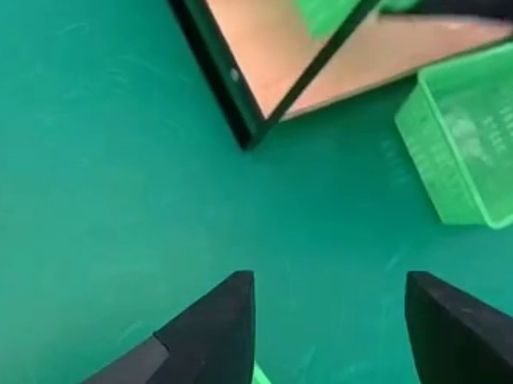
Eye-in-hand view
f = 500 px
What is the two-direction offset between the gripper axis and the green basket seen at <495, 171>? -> Aligning the claw with the green basket seen at <495, 171> in the gripper's own frame takes 15.6 centimetres right and 5.3 centimetres down.
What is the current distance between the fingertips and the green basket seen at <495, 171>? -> Around 33.1 centimetres to the green basket seen at <495, 171>.
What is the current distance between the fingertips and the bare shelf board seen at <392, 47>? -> Around 25.5 centimetres to the bare shelf board.
